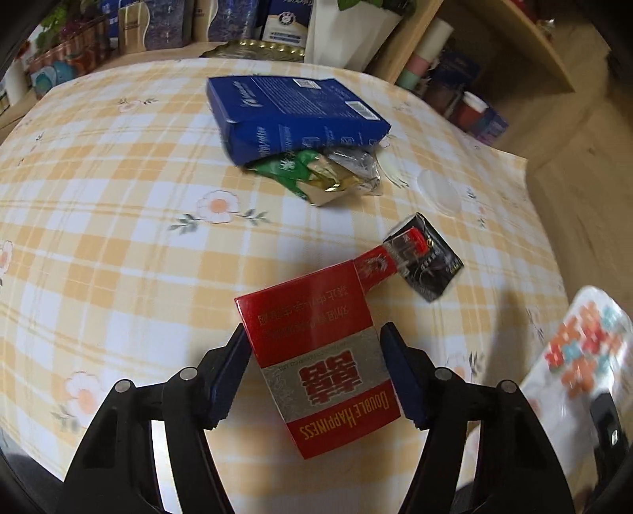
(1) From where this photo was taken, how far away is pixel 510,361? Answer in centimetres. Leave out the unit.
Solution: 18
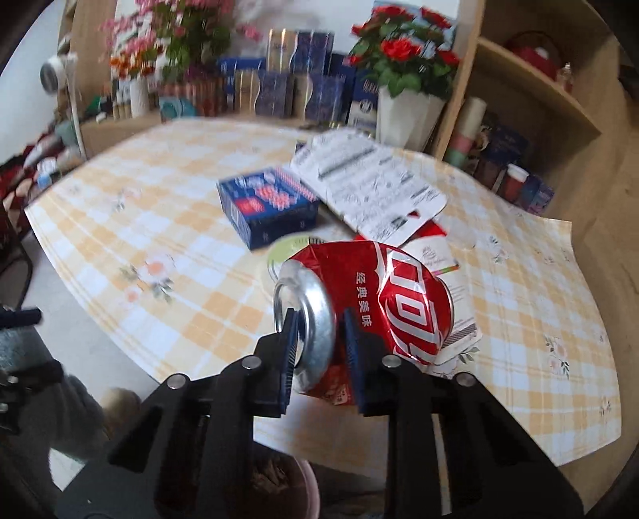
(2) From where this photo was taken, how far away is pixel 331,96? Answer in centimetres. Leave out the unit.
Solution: 67
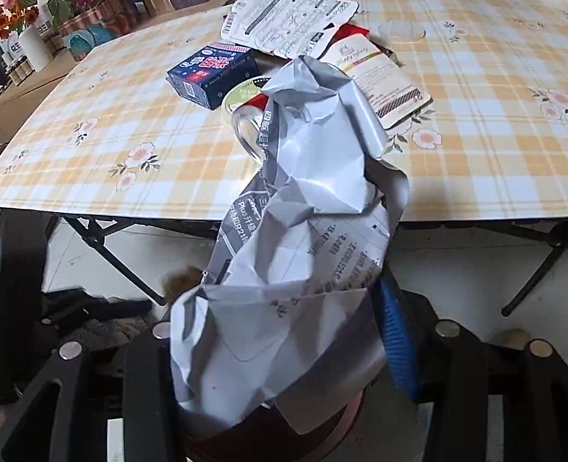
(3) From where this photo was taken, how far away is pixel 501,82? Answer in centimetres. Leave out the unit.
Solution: 28
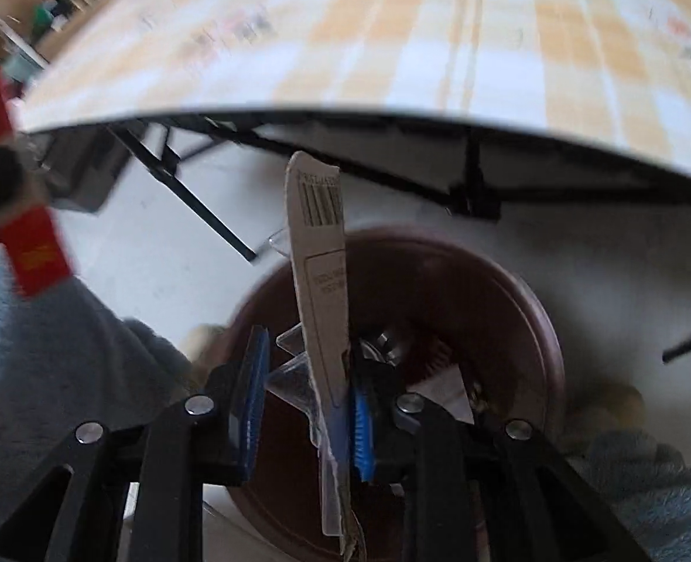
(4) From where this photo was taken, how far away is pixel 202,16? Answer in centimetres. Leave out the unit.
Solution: 20
